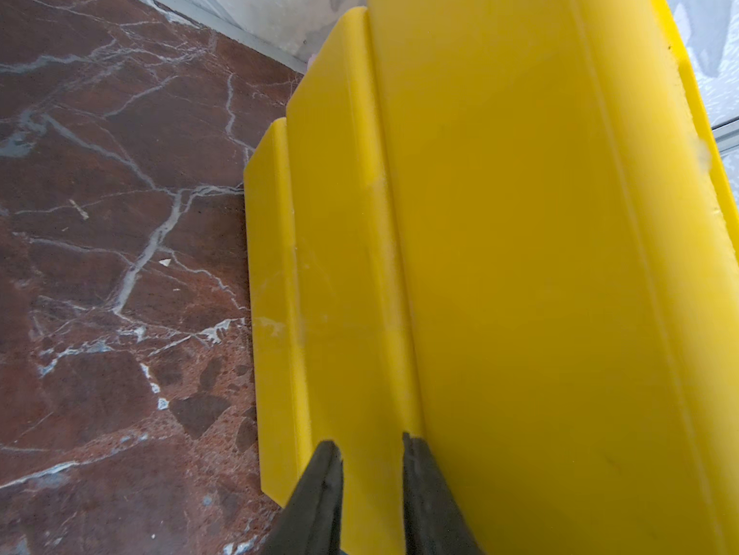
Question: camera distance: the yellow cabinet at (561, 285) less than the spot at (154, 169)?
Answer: yes

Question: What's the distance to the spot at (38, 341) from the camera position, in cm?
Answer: around 16.3 centimeters

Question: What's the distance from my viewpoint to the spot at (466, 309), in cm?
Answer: around 8.9 centimeters

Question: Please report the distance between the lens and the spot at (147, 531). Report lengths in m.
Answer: around 0.174 meters

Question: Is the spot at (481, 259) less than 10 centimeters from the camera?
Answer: yes

